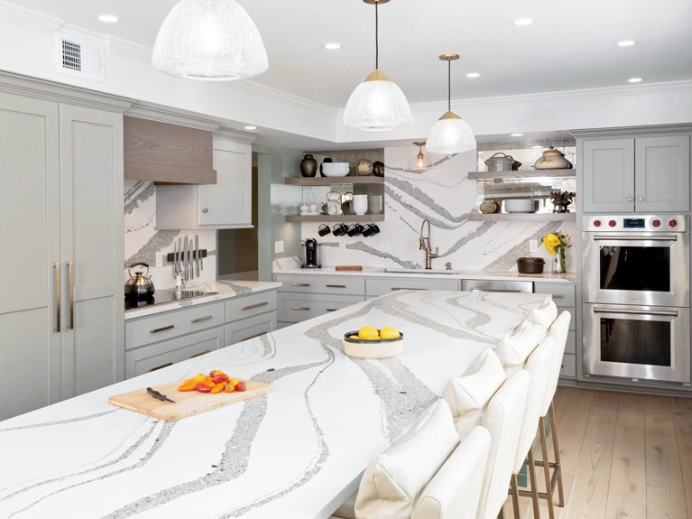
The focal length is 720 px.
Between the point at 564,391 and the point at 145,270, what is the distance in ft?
11.4

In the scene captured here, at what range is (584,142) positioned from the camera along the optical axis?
19.4ft

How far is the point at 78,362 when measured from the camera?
3.82 meters

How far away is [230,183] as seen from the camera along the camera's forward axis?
5.65m

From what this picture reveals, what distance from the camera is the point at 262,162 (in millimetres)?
6949

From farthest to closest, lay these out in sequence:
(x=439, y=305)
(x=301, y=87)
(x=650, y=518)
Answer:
1. (x=301, y=87)
2. (x=439, y=305)
3. (x=650, y=518)

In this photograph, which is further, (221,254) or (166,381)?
(221,254)

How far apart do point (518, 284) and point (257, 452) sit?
4738mm

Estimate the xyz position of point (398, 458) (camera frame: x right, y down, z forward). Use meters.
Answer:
(0.10, 0.38, 1.34)

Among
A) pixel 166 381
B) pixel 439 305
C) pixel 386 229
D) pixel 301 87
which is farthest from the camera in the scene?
pixel 386 229

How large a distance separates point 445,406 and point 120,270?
9.37 ft

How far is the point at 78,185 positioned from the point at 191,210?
146cm

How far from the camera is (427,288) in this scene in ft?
21.5

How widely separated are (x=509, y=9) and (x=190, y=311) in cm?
270

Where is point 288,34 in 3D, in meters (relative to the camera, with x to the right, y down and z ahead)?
(-0.31, -1.22, 4.01)

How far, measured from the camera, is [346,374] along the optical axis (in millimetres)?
2516

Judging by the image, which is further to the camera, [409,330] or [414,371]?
[409,330]

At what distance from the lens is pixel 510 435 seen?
1.91 m

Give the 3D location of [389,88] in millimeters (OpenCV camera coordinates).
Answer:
(175, -690, 2970)

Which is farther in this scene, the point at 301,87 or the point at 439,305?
the point at 301,87

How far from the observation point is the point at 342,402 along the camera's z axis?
2129 millimetres

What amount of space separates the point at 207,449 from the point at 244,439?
11 centimetres

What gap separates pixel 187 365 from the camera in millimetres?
2674
